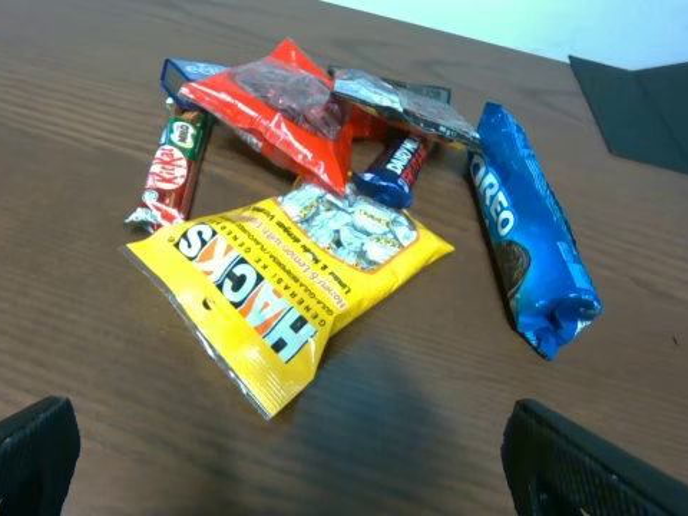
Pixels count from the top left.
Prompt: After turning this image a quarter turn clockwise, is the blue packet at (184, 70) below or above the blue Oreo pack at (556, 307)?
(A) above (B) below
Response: A

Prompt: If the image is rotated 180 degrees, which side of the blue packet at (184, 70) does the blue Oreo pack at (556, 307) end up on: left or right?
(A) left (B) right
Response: A

